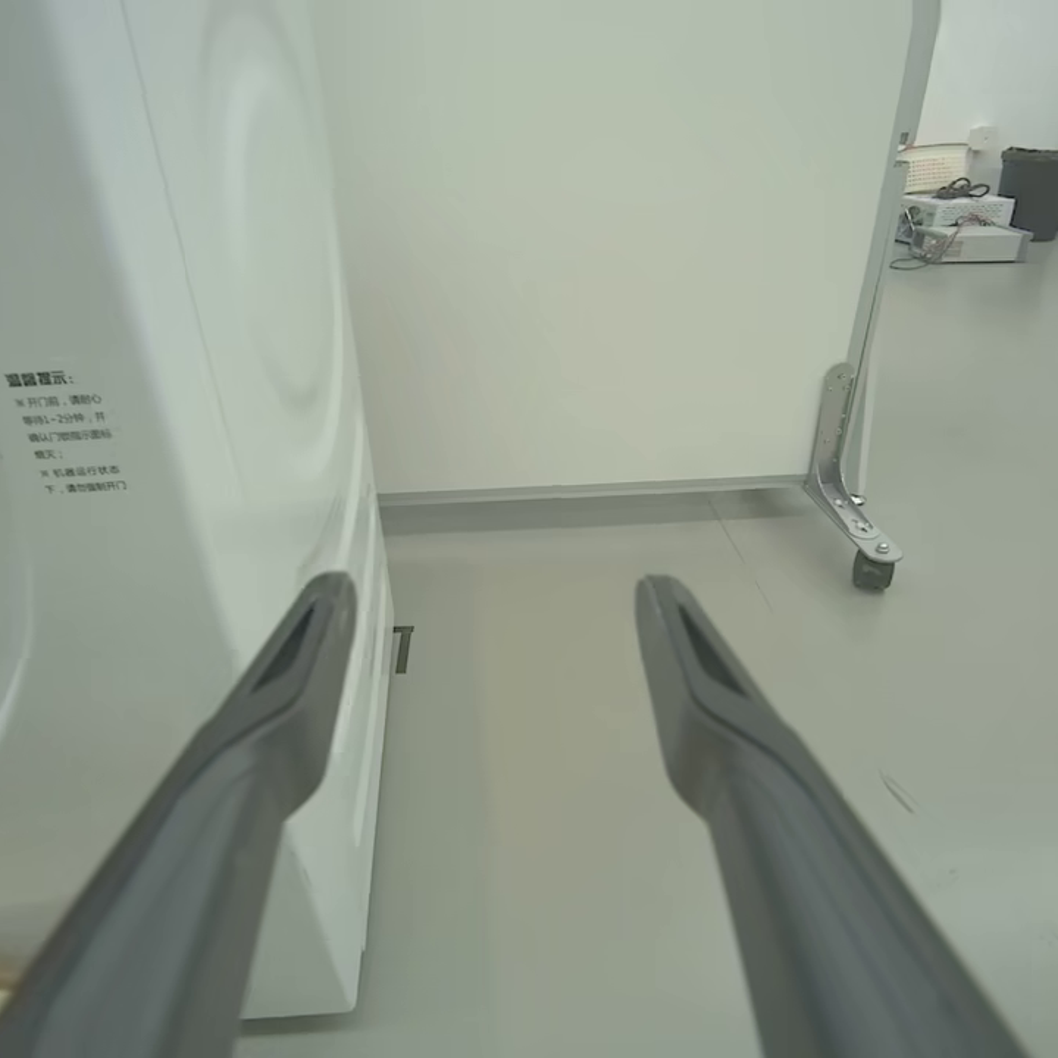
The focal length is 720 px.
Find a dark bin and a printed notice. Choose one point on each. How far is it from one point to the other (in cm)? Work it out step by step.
Dark bin: pixel (1038, 171), depth ≈ 311.4 cm
Printed notice: pixel (65, 423), depth ≈ 24.4 cm
Gap across the image ≈ 329.3 cm
Depth gap = 311.4 - 24.4 = 287.0 cm
Distance = √(gap across the image² + depth gap²) = √(329.3² + 287.0²) = 436.8 cm
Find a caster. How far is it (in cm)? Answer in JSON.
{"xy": [869, 570], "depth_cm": 90.1}
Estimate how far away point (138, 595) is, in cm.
28.5
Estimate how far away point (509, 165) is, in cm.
79.4
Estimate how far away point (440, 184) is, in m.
0.802
